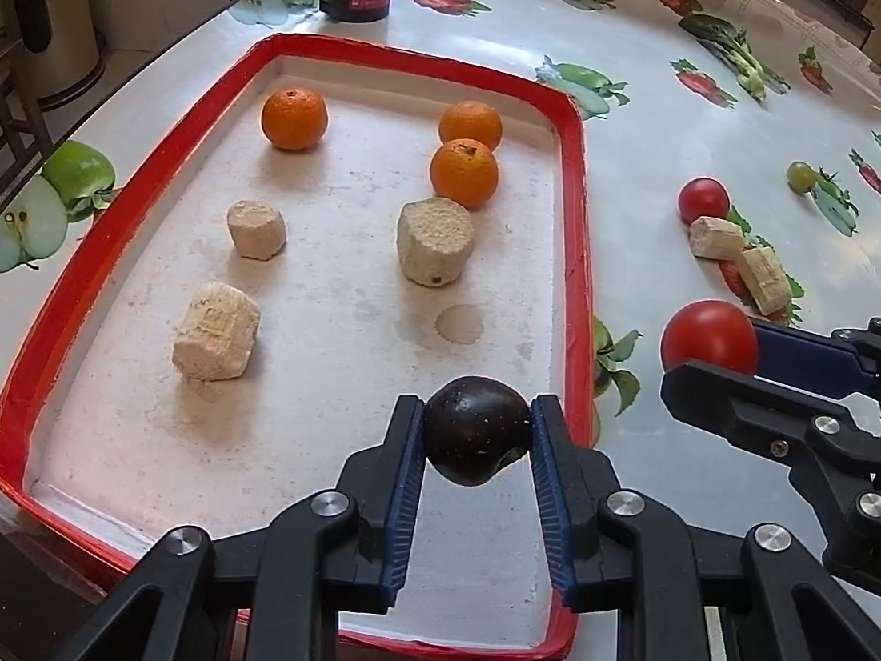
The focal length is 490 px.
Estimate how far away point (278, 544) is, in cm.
6.7
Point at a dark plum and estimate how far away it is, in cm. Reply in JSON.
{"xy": [475, 427], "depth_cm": 11.2}
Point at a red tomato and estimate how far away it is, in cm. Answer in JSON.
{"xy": [710, 330], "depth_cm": 13.4}
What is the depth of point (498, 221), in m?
0.251
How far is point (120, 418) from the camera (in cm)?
14.7
